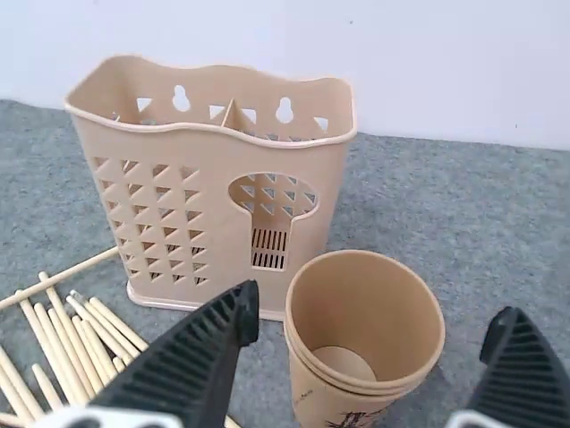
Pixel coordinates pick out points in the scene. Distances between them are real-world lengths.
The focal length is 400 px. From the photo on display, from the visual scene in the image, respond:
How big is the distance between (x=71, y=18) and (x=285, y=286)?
1.215ft

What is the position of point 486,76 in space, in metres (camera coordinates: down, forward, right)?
(-0.158, 0.460, 0.231)

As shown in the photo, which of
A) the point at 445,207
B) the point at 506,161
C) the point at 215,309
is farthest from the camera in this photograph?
the point at 506,161

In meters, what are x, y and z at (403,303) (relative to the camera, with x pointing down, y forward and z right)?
(0.049, 0.216, 0.064)

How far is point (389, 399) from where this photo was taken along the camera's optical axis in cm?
17.5

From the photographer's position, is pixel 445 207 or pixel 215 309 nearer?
pixel 215 309

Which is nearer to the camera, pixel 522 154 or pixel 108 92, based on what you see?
pixel 108 92

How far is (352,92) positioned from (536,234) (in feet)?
0.858

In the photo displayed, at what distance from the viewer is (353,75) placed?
46.3 centimetres

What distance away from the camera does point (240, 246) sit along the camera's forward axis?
0.831ft

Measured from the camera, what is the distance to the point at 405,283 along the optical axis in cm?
20.9

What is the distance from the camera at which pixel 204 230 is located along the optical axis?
0.245 metres

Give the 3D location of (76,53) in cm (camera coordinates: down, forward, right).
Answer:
(-17.7, 45.3, -23.0)

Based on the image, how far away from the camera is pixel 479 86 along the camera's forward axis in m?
0.468

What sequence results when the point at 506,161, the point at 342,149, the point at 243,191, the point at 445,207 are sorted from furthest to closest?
the point at 506,161 → the point at 445,207 → the point at 243,191 → the point at 342,149

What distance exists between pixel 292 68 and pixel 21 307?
1.136 feet

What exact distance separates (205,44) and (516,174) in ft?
1.208

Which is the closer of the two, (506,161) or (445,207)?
(445,207)

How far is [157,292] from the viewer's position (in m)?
0.295

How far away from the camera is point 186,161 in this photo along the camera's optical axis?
20.7cm

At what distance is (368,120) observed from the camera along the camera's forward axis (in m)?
0.500

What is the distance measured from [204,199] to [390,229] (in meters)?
0.198

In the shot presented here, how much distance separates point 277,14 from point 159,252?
290 mm
